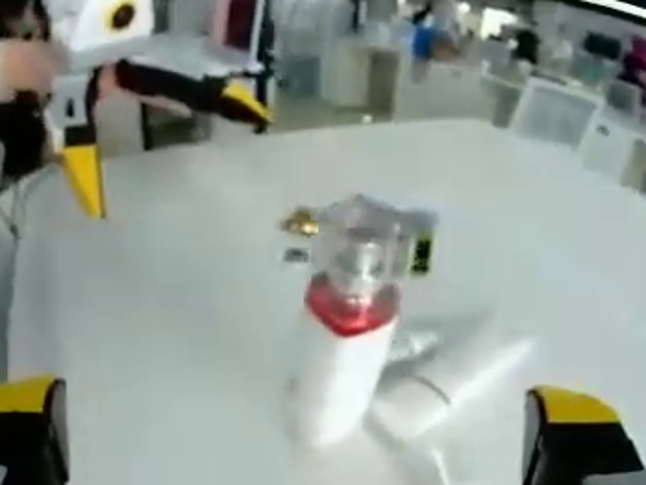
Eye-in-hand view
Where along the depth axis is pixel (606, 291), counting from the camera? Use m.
0.407 metres.
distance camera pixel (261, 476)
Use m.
0.216 metres.
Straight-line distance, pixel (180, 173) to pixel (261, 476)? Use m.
0.483 metres.
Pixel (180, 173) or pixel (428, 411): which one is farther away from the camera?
Pixel (180, 173).
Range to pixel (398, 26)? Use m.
3.016 metres.
